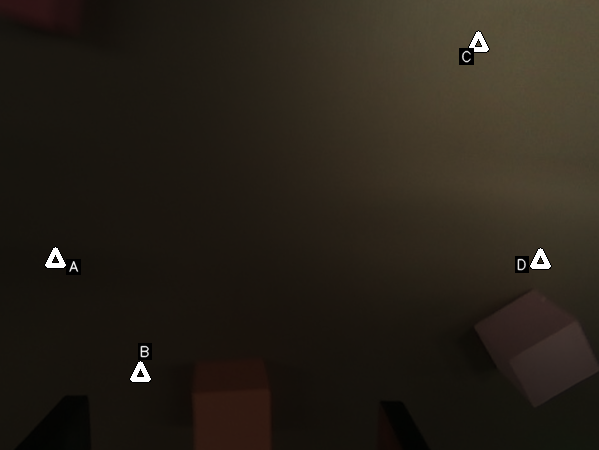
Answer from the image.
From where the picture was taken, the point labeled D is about 0.450 m away.
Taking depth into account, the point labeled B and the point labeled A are 0.127 m apart.
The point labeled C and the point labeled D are 0.199 m apart.
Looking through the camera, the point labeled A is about 0.381 m away.
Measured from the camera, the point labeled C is 0.383 m away.
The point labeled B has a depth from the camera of 0.423 m.
